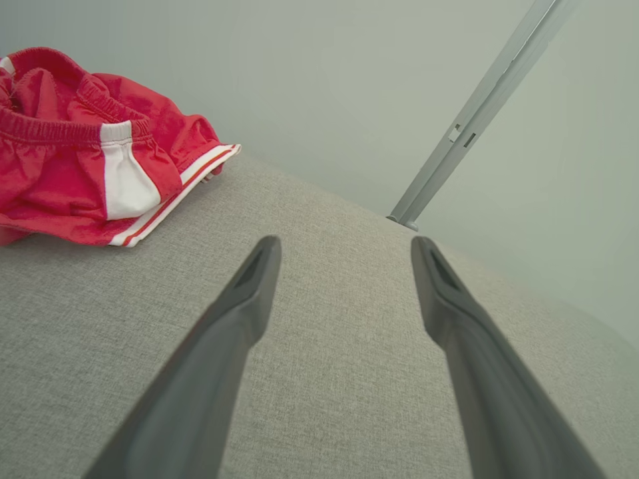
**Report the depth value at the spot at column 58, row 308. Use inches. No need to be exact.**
8 inches

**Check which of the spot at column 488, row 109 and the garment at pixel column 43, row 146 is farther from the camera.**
the spot at column 488, row 109

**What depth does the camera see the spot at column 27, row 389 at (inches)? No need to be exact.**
6 inches

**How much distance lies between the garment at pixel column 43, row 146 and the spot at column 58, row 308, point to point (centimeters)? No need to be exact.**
10 centimeters

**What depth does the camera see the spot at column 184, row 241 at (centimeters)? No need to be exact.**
27 centimeters

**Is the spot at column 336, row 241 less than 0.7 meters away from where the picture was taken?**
yes

